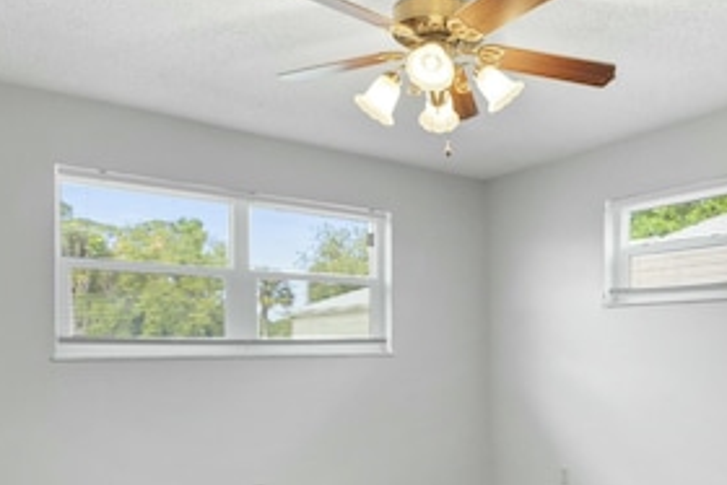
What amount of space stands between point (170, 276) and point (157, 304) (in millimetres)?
181

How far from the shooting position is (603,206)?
13.9ft

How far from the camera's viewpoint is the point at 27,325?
12.8 feet

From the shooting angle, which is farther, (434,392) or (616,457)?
(434,392)

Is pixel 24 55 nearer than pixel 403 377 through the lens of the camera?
Yes

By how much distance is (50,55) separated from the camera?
3.65m

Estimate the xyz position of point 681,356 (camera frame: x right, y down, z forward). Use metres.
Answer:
(1.81, 0.64, 3.52)

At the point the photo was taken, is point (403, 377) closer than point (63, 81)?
No

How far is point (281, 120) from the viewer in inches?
169

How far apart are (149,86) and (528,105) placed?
1903mm

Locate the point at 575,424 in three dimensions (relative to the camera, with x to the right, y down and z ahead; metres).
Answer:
(1.41, 1.21, 4.23)

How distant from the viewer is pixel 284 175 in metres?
4.65

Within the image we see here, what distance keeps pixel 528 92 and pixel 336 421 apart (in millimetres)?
2447

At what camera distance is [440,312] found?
5059mm

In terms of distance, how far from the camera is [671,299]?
364cm

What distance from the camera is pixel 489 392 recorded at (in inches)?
201

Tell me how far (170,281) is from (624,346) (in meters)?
2.70

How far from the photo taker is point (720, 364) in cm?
328

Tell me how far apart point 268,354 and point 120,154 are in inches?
52.6

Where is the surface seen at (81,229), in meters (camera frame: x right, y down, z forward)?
(-1.40, -0.01, 4.15)

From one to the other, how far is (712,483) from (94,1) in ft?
11.7
